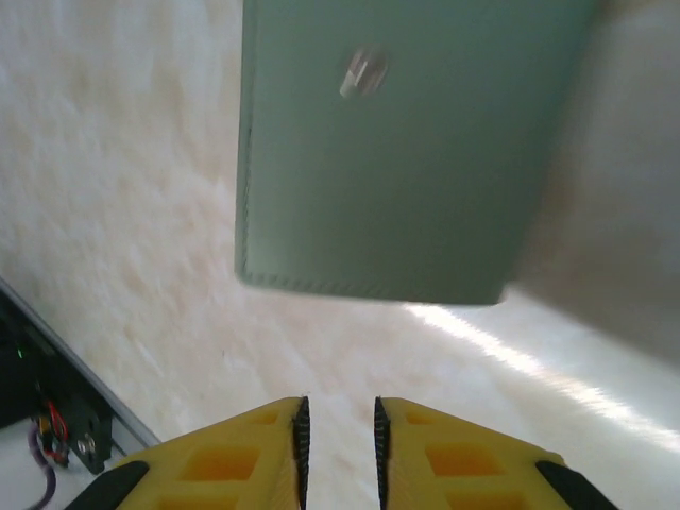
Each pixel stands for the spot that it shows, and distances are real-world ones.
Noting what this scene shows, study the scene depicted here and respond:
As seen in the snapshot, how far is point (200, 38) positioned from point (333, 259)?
0.429 ft

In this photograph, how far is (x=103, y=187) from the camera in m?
0.24

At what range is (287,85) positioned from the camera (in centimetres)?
8.5

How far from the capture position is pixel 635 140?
0.10 m

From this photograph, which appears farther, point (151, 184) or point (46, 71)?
point (46, 71)

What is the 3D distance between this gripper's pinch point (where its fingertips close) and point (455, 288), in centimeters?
4.1

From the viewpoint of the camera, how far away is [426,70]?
8.7 cm

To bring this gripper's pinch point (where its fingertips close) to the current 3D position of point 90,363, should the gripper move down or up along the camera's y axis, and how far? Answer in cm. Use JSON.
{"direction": "down", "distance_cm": 4.0}

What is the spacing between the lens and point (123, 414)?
0.940 ft

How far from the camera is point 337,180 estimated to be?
0.297ft

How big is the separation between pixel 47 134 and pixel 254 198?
248 mm

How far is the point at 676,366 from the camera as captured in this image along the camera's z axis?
0.10 m

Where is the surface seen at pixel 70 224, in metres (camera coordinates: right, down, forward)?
(-0.176, -0.023, 0.271)

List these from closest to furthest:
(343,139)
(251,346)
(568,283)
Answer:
(343,139) < (568,283) < (251,346)

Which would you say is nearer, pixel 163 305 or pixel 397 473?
pixel 397 473

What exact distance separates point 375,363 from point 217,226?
9.4 centimetres

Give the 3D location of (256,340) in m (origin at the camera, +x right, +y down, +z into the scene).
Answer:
(-0.038, 0.037, 0.191)

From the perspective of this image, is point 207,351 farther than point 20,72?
No

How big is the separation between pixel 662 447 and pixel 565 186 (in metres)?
0.07

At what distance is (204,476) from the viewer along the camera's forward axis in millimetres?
68

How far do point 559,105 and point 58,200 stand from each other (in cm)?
29.5

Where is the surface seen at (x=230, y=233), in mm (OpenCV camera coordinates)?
(-49, -12, 186)

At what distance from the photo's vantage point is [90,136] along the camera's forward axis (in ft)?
0.77

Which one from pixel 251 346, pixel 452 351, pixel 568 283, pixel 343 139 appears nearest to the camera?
pixel 343 139

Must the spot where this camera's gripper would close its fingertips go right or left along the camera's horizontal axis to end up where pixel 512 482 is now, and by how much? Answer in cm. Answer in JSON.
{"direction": "right", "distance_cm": 2.4}

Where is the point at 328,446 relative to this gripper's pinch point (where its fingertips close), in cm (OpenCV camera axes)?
(-0.6, 4.5, 8.6)

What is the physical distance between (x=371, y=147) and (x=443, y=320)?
0.230 feet
